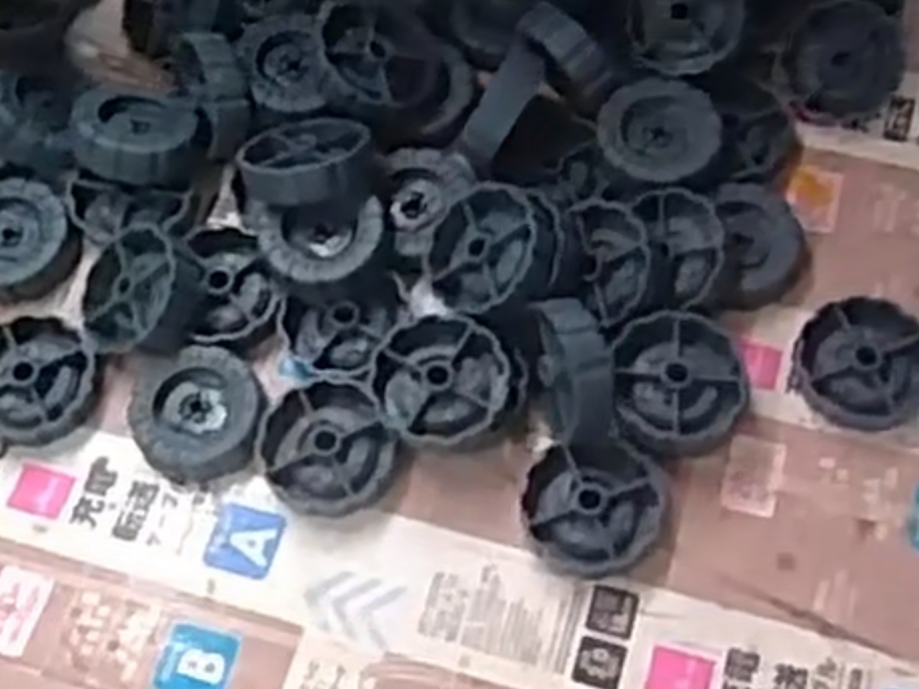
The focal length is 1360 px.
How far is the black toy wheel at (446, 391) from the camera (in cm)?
39.4
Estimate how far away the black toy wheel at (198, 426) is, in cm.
39.9
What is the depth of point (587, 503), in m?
0.38
